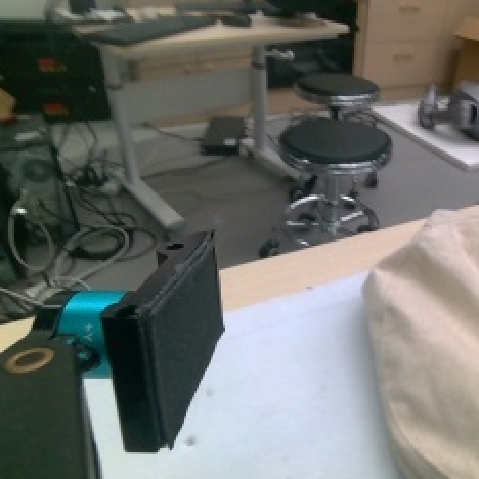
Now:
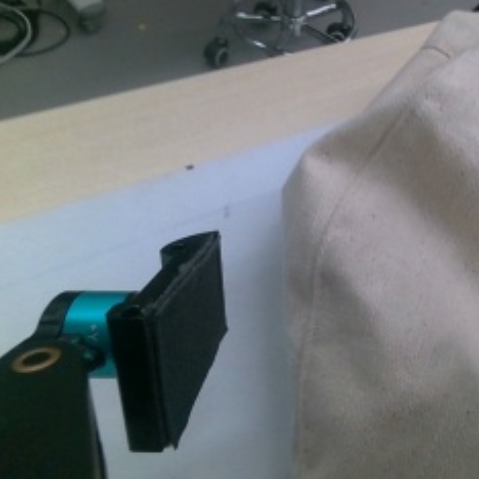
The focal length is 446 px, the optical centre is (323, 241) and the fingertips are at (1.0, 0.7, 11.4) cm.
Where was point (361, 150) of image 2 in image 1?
[397, 265]
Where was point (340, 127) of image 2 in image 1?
[386, 256]
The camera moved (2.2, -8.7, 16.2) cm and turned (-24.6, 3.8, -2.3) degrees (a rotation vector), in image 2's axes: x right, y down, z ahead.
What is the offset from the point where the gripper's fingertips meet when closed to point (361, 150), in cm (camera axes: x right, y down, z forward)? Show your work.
Same point in image 1: (397, 265)
Lens distortion: small
Without the rotation = (397, 265) rotated by (24.6, -3.8, 2.3) degrees = (374, 68)
Shift in y = 68 - 150 = -82 px
Pixels from centre = 68 - 241 = -173 px
Depth = (focal length · move down - pixels from centre · move ahead) / shift = (446 · (-8.7) - (-173) · 16.2) / (-82) = (-3880.2 - (-2802.6)) / (-82) = -1077.6 / (-82) = 13.1 cm
Right of the camera = (x - centre x) · depth / focal length = (361 - 323) · 13.1 / 446 = 1.1 cm
Down from the camera = (y - centre y) · depth / focal length = (150 - 241) · 13.1 / 446 = -2.7 cm
Offset = (right, down, depth) - fingertips = (1.1, -2.7, 13.1) - (1.0, 0.7, 11.4) = (0.1, -3.4, 1.7) cm
Is that point where the fingertips would close? no
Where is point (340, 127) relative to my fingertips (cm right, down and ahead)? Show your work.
Same point in image 1: (386, 256)
Lens distortion: small
Without the rotation = (386, 256) rotated by (24.6, -3.8, 2.3) degrees = (363, 58)
Shift in y = 58 - 127 = -69 px
Pixels from centre = 58 - 241 = -183 px
Depth = (focal length · move down - pixels from centre · move ahead) / shift = (446 · (-8.7) - (-183) · 16.2) / (-69) = (-3880.2 - (-2964.6)) / (-69) = -915.6 / (-69) = 13.3 cm
Right of the camera = (x - centre x) · depth / focal length = (340 - 323) · 13.3 / 446 = 0.5 cm
Down from the camera = (y - centre y) · depth / focal length = (127 - 241) · 13.3 / 446 = -3.4 cm
Offset = (right, down, depth) - fingertips = (0.5, -3.4, 13.3) - (1.0, 0.7, 11.4) = (-0.5, -4.1, 1.9) cm
Is that point where the fingertips would close? no
